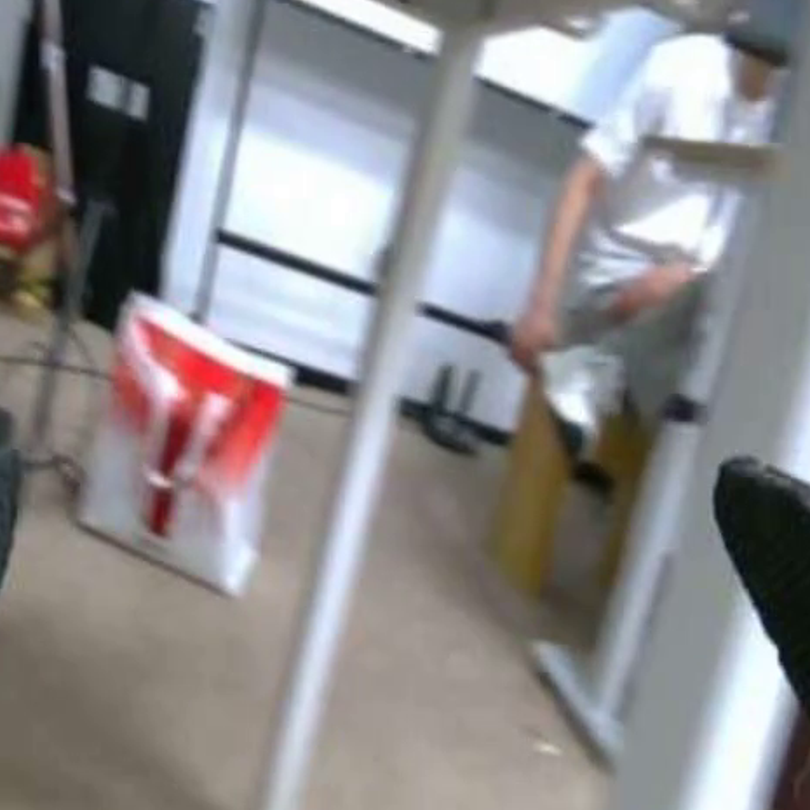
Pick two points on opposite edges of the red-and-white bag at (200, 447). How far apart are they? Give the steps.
Actual span ~ 29.3 cm
Endpoints: (101, 426), (268, 462)
Apparent span = sqrt((268 - 101)**2 + (462 - 426)**2) = 171 px
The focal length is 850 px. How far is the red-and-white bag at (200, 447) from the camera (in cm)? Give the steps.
Depth = focal length * actual span / apparent span = 850 * 29.3 / 171 = 145.6 cm
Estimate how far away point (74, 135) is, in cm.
274.9
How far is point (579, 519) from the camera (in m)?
2.707
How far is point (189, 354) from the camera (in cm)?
144.2
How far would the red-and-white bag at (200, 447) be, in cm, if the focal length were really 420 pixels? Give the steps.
Depth = focal length * actual span / apparent span = 420 * 29.3 / 171 = 72.0 cm
